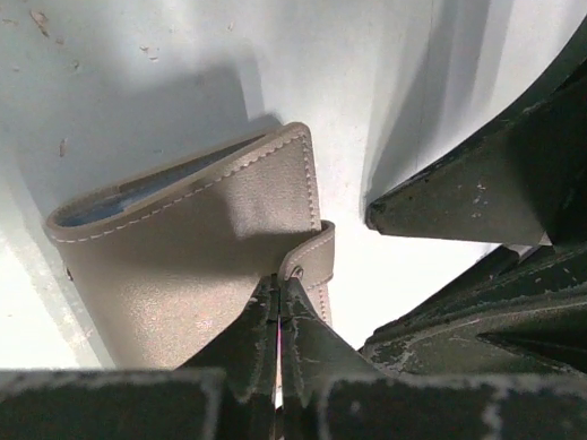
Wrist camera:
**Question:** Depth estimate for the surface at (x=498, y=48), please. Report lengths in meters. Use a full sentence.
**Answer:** Seen from the camera, the surface at (x=498, y=48) lies at a depth of 0.213 metres.

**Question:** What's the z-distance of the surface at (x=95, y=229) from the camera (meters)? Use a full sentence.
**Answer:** The distance from the camera to the surface at (x=95, y=229) is 0.118 metres.

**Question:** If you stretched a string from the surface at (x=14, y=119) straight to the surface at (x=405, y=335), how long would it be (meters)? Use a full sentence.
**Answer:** Measured point to point, the surface at (x=14, y=119) and the surface at (x=405, y=335) are 0.113 metres apart.

